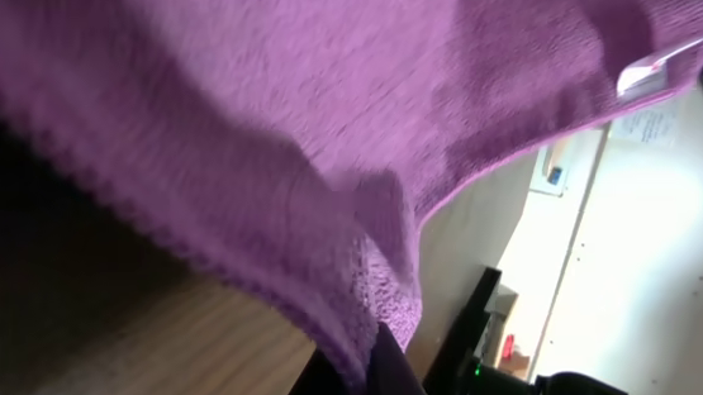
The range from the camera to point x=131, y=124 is 6.9 centimetres.
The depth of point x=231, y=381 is 11.7 centimetres.
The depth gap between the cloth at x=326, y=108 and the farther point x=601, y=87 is 6.4 centimetres.
